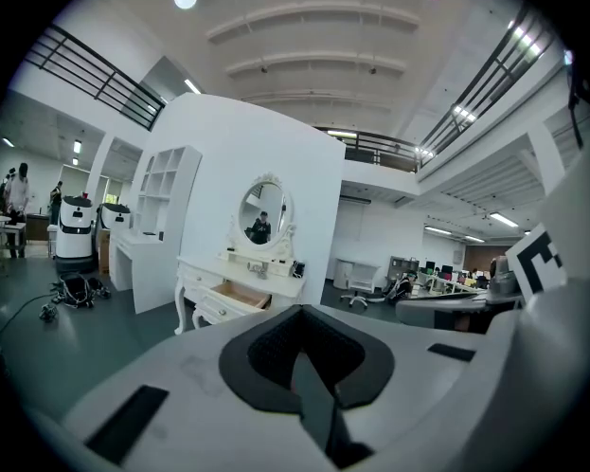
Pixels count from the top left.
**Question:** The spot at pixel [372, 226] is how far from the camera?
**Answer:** 3.60 m

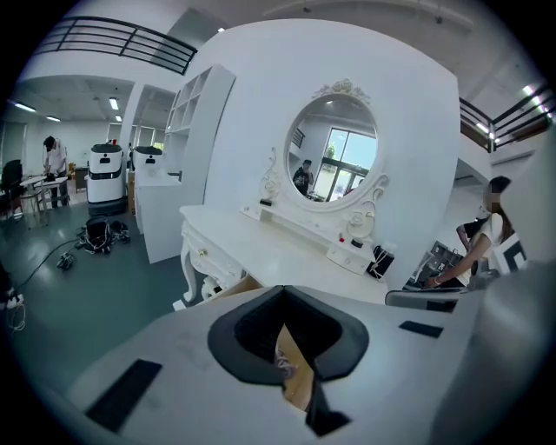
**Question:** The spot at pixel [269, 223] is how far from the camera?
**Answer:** 0.70 m

